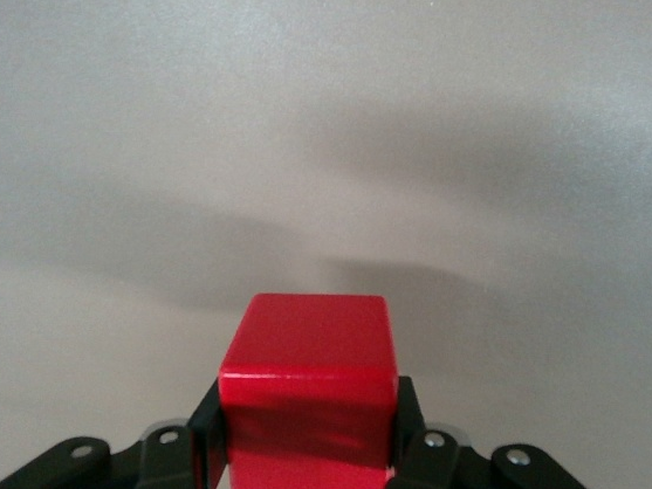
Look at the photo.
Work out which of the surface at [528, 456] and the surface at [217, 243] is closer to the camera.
The surface at [528, 456].

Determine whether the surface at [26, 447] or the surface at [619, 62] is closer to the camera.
The surface at [619, 62].

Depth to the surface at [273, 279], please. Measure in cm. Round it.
24 centimeters.

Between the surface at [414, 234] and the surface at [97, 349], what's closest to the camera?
The surface at [414, 234].

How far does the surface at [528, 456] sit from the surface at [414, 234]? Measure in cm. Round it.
13 centimeters.

